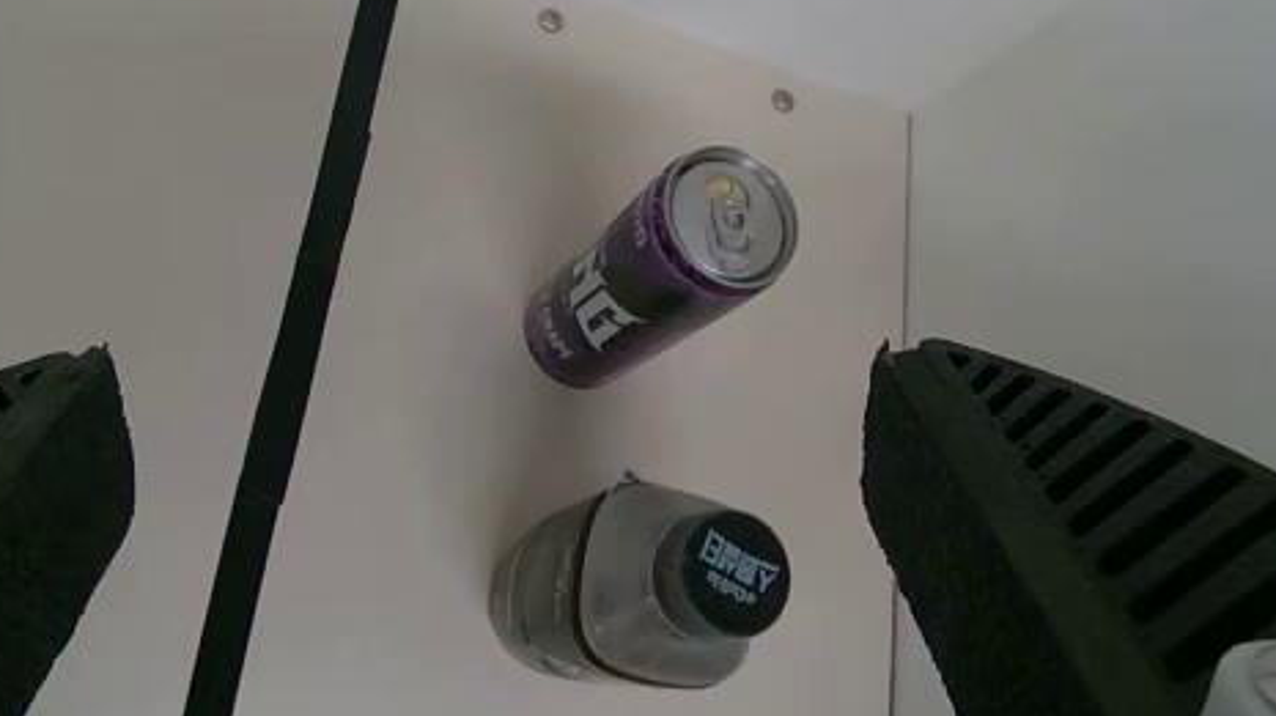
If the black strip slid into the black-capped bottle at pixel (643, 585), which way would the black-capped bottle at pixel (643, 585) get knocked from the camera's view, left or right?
right
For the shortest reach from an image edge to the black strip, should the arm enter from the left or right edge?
left
